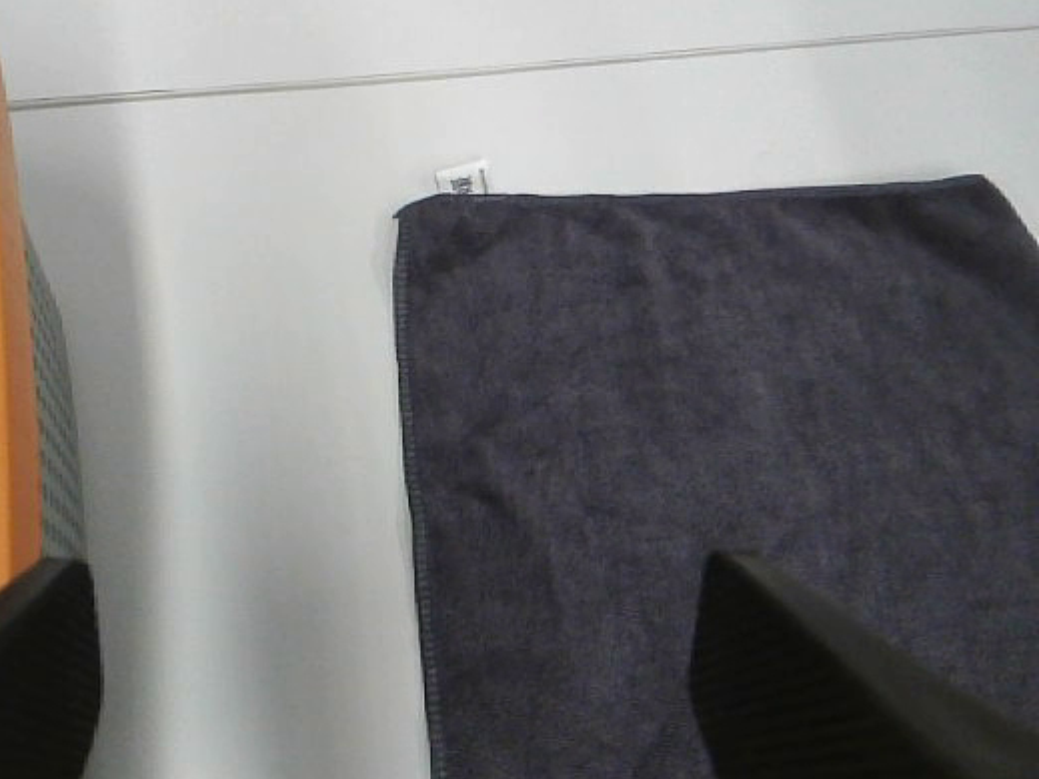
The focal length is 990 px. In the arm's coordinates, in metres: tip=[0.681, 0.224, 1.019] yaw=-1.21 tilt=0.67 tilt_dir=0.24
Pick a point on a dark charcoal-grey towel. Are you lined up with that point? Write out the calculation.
Dark charcoal-grey towel: at (791, 375)
Where the gripper would land if lowered vertically: (309, 661)
Offset right in the image: about 0.220 m
Offset up in the image: about 0.130 m
Image right, in the arm's axes = (cos(yaw), sin(yaw)) = (cos(-1.21), sin(-1.21)) = (0.353, -0.936)
Image up, in the arm's axes = (-sin(yaw), cos(yaw)) = (0.936, 0.353)
Move = offset right * image right + offset up * image up = 0.220 * (0.353, -0.936) + 0.130 * (0.936, 0.353) = (0.199, -0.160) m
New position = tip + move = (0.681, 0.224) + (0.199, -0.160) = (0.880, 0.064) m
Length of the move = sqrt(0.199^2 + (-0.160)^2) = 0.255 m
Lined up (within 0.02 m)? 0.255 >= 0.02, so no
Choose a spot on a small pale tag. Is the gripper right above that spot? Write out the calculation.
Small pale tag: at (467, 179)
Where the gripper would land if lowered vertically: (309, 661)
Offset right in the image: about 0.068 m
Offset up in the image: about 0.221 m
Image right, in the arm's axes = (cos(yaw), sin(yaw)) = (cos(-1.21), sin(-1.21)) = (0.353, -0.936)
Image up, in the arm's axes = (-sin(yaw), cos(yaw)) = (0.936, 0.353)
Move = offset right * image right + offset up * image up = 0.068 * (0.353, -0.936) + 0.221 * (0.936, 0.353) = (0.231, 0.014) m
New position = tip + move = (0.681, 0.224) + (0.231, 0.014) = (0.912, 0.238) m
Length of the move = sqrt(0.231^2 + 0.014^2) = 0.231 m
Lined up (within 0.02 m)? 0.231 >= 0.02, so no
